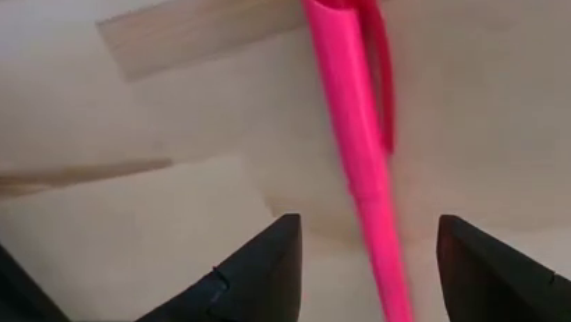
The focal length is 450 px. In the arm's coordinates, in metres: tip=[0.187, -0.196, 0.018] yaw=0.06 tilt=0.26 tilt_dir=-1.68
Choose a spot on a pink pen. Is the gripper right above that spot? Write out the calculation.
Pink pen: at (339, 0)
Where the gripper would land: (374, 195)
Offset right in the image ~ -0.010 m
Offset up in the image ~ 0.052 m
Image right, in the arm's axes = (cos(yaw), sin(yaw)) = (cos(0.06), sin(0.06)) = (0.998, 0.060)
Image up, in the arm's axes = (-sin(yaw), cos(yaw)) = (-0.060, 0.998)
Move = offset right * image right + offset up * image up = -0.010 * (0.998, 0.060) + 0.052 * (-0.060, 0.998) = (-0.013, 0.051) m
Target = tip + move = (0.187, -0.196) + (-0.013, 0.051) = (0.174, -0.145) m
Length of the move = sqrt((-0.013)**2 + 0.051**2) = 0.053 m
Lined up (within 0.02 m)? 0.053 >= 0.02, so no
